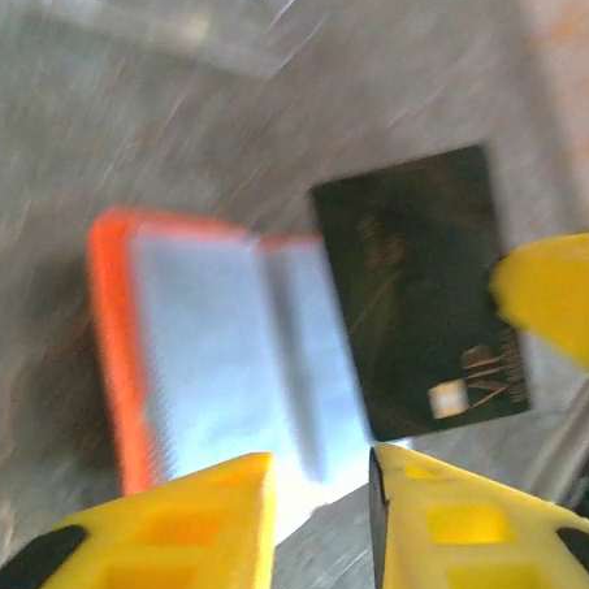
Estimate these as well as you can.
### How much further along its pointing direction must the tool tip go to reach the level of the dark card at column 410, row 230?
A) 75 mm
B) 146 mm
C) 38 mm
A)

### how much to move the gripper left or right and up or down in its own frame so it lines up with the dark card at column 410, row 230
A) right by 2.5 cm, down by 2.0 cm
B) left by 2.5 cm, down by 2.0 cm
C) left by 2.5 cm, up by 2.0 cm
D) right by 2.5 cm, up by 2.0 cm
D)

